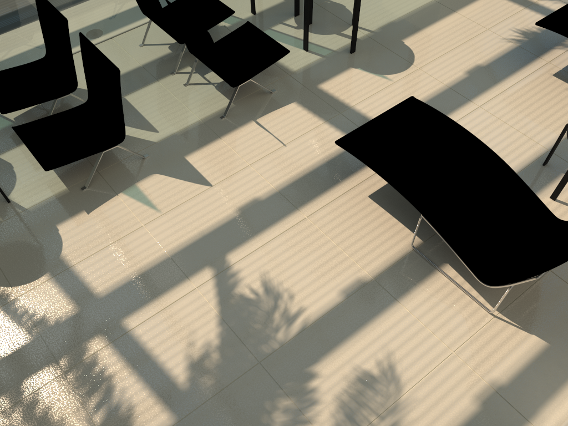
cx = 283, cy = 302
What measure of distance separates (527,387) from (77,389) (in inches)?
123

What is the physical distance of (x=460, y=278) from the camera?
3.80 metres

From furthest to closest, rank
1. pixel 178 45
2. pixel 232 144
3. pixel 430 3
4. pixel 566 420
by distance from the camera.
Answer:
pixel 430 3 → pixel 178 45 → pixel 232 144 → pixel 566 420

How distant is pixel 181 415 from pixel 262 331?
0.82m

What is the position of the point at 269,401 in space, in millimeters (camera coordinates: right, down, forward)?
(-101, 679, 3319)

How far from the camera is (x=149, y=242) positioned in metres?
4.05

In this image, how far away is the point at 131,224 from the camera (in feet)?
13.6

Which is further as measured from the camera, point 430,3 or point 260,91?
point 430,3

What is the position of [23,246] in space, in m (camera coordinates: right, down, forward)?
(-2.19, -0.48, 4.05)

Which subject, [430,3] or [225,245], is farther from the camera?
[430,3]

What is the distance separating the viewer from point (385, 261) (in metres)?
3.90

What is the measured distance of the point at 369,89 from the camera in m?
5.02

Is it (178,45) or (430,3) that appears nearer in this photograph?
(178,45)

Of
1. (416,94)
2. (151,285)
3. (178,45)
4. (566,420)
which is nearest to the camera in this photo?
(566,420)

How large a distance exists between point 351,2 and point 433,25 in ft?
3.43

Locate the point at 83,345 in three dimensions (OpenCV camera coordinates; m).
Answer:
(-1.48, 0.31, 3.57)

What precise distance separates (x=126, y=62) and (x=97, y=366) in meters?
3.65

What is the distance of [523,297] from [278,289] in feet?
6.16

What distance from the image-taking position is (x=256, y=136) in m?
4.68

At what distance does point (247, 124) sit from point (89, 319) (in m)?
2.45

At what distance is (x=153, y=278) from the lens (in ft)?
12.7

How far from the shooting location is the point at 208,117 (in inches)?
191

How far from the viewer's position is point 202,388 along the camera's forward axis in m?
3.38
